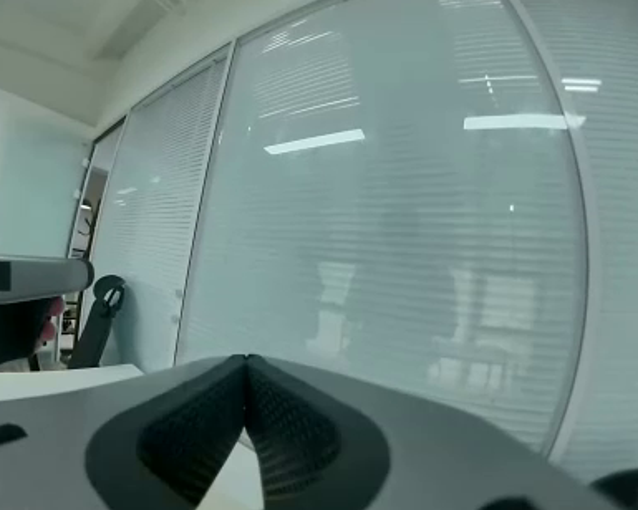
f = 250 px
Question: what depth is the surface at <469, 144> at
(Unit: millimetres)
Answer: Around 523mm.

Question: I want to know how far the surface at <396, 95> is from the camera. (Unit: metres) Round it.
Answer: Around 0.60m.

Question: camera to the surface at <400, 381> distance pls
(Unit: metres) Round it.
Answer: Around 0.53m.

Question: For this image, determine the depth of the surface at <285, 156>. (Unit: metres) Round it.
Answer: Around 0.71m.

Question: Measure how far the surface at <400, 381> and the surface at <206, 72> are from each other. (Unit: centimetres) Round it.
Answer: Around 141cm.

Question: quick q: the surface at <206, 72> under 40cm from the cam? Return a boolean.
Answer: False

